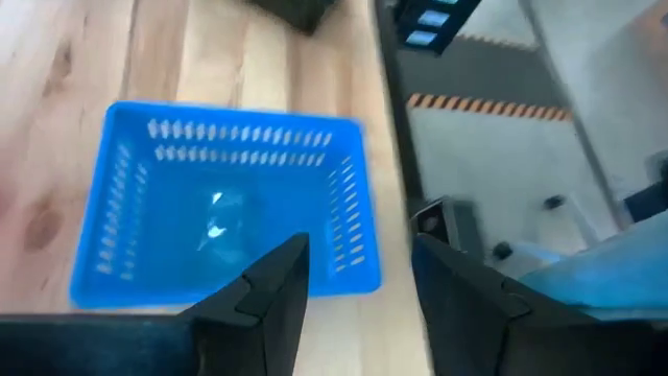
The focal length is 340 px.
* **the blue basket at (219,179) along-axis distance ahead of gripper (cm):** 15
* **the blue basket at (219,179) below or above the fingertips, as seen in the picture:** above
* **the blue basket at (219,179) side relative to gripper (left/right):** left
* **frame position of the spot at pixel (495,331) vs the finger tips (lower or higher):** lower
